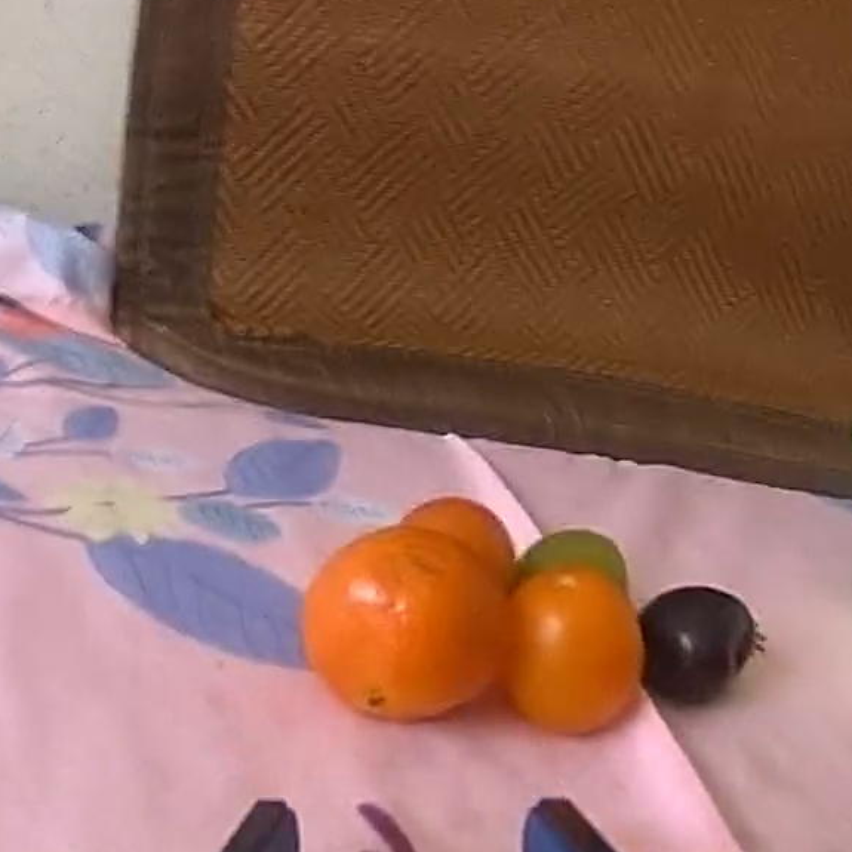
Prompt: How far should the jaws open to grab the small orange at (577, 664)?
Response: 0.03 metres

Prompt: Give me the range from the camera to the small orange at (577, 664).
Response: 0.22 metres

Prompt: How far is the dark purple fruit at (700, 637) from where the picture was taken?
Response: 0.25 metres

